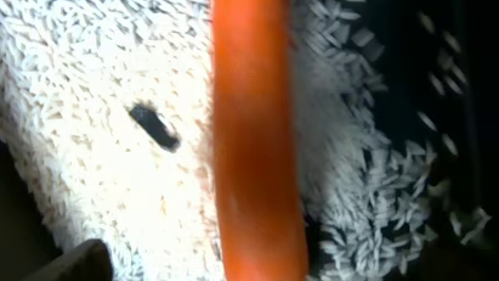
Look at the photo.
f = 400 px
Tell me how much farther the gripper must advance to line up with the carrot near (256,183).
2.2 cm

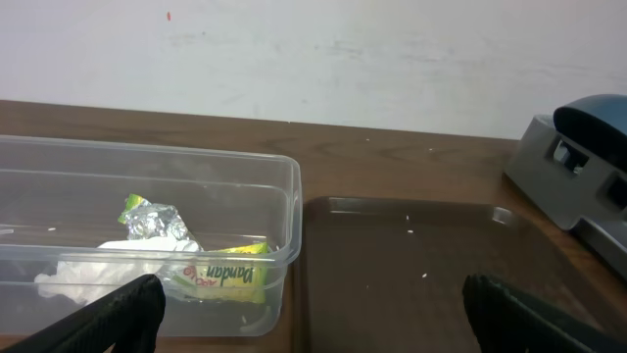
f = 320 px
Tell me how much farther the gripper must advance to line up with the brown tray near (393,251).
20.2 cm

